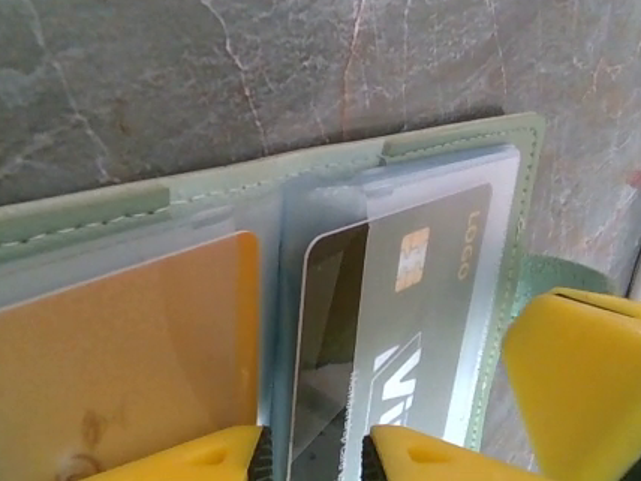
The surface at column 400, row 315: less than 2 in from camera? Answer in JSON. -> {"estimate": false}
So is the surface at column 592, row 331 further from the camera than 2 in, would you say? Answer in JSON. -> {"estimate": true}
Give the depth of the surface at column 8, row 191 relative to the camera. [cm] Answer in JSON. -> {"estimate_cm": 6.3}
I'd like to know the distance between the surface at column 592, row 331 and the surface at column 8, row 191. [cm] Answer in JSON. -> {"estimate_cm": 9.3}
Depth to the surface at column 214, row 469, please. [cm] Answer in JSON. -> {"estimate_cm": 7.4}
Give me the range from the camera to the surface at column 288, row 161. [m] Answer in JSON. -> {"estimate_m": 0.089}
